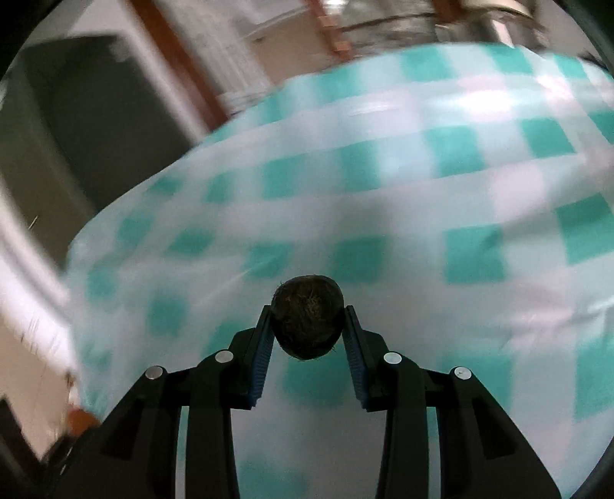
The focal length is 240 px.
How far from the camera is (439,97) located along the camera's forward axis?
0.183 meters

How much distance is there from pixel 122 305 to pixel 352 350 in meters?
0.319

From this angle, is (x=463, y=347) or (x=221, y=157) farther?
(x=221, y=157)

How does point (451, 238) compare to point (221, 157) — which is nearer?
point (451, 238)

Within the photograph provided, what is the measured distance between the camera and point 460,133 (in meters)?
0.184

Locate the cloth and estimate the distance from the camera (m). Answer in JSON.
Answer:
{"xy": [384, 215], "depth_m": 0.229}

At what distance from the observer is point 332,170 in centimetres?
26.0

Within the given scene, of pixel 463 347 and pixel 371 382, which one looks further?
pixel 463 347

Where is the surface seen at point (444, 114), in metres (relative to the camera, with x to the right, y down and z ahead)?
(0.142, -0.146, 0.187)

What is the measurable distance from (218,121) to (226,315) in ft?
3.813

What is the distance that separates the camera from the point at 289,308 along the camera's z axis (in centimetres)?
10.6

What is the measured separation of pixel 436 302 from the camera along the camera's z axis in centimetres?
15.5

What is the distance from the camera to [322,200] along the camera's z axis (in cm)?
27.1

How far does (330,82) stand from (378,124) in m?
0.082

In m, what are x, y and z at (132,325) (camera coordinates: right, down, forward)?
(-0.244, 0.099, 0.250)

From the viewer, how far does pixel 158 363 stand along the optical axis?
0.235 metres

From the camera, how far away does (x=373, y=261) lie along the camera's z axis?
209 millimetres

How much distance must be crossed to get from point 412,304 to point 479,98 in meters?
0.228
